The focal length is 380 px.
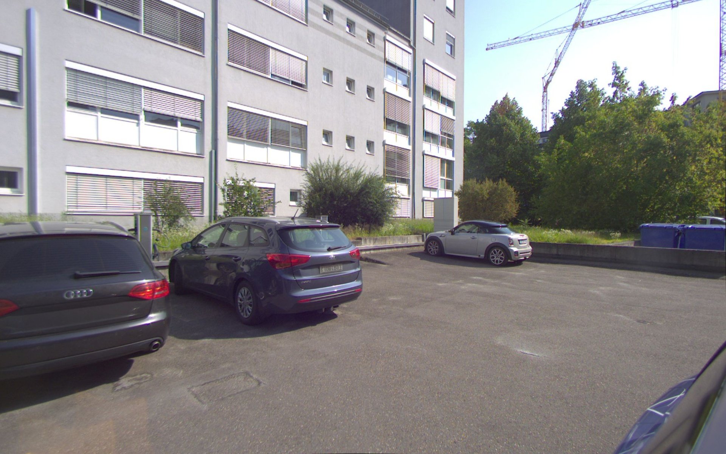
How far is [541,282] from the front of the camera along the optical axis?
28.9 feet

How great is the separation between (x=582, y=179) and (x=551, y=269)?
11.3 metres

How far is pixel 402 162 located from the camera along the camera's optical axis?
996 inches

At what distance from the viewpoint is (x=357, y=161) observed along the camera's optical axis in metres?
20.9

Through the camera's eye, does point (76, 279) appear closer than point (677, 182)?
Yes

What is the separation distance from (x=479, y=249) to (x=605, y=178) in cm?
1081

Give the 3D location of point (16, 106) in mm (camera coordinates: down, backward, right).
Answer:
(-3142, -10555, -9595)

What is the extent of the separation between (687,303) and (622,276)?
3051 millimetres

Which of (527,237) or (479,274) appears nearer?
(479,274)

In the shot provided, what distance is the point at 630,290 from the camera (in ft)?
25.5

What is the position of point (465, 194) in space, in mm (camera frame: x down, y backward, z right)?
(-1813, -24870, 7111)

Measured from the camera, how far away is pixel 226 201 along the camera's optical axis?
596 inches

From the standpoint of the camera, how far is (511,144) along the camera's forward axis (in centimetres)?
3452

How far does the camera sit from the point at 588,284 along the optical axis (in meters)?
8.53

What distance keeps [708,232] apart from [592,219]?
6059 mm

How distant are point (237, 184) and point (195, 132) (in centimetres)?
300

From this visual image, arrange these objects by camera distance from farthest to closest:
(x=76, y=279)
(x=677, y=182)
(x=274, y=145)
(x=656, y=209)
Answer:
(x=656, y=209), (x=677, y=182), (x=274, y=145), (x=76, y=279)

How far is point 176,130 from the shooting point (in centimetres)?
1392

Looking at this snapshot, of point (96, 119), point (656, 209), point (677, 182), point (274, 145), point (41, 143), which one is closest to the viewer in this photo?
point (41, 143)

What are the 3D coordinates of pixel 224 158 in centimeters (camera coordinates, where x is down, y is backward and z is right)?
(-249, -1512, -540)

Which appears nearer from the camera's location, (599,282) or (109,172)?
(599,282)

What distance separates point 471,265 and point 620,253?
4.62 meters

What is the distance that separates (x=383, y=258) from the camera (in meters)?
12.1
